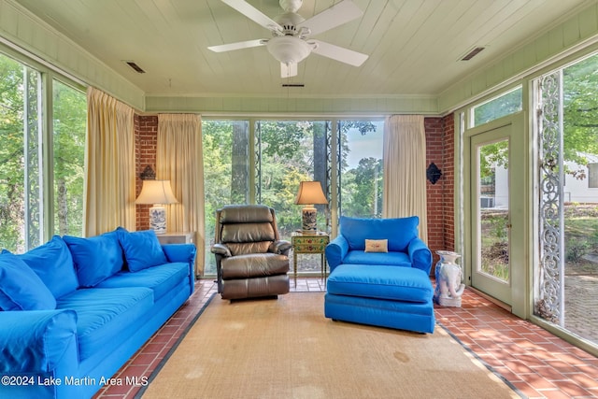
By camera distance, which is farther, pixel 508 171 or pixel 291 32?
pixel 508 171

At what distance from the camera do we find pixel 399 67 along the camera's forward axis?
335cm

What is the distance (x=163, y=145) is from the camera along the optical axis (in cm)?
420

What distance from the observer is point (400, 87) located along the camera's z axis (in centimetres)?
401

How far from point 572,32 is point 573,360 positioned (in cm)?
252

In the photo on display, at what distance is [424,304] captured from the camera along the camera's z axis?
2551mm

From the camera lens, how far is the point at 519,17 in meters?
2.37

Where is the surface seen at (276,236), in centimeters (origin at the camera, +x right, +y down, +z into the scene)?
(-30, 49, 386)

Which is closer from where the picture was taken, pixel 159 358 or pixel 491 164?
pixel 159 358

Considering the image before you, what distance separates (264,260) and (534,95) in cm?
318

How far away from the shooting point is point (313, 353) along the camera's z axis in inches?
89.0

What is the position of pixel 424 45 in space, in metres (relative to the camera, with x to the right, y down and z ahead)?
(1.20, -1.47, 2.82)

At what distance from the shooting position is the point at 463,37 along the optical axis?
2.69 m

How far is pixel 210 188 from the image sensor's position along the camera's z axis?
439cm

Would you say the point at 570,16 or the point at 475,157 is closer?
the point at 570,16

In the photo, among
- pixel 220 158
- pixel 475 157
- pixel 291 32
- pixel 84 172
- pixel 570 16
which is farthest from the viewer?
pixel 220 158

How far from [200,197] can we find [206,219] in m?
0.35

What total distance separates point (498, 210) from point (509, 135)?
2.75 feet

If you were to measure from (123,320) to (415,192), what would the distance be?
12.5ft

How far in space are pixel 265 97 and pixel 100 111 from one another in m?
2.06

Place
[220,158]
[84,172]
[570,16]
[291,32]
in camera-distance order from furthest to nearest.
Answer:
1. [220,158]
2. [84,172]
3. [570,16]
4. [291,32]

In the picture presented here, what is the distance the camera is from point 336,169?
447cm

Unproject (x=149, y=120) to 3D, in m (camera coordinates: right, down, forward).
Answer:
(-2.16, -1.15, 4.27)
